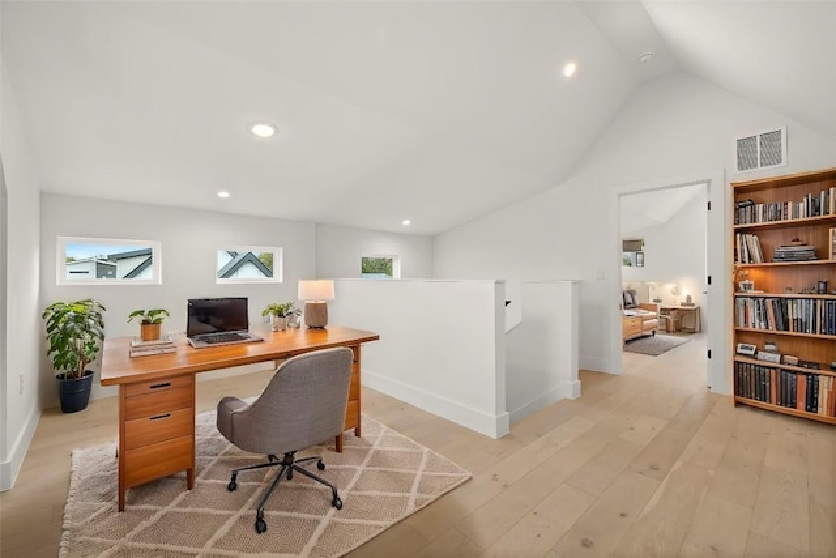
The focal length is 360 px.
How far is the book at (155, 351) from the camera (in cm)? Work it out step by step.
Edges: (128, 353), (176, 346)
True size ~ 27.5 cm
Apparent size = sqrt((176 - 128)**2 + (353 - 346)**2) = 49 px
Depth = focal length * true size / apparent size = 360 * 27.5 / 49 = 202.0 cm
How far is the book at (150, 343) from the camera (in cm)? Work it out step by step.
Edges: (130, 343), (173, 341)
True size ~ 26.3 cm
Apparent size = sqrt((173 - 130)**2 + (343 - 341)**2) = 43 px
Depth = focal length * true size / apparent size = 360 * 26.3 / 43 = 220.2 cm
